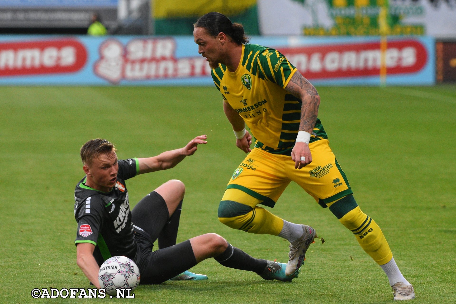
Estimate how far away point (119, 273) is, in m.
8.625
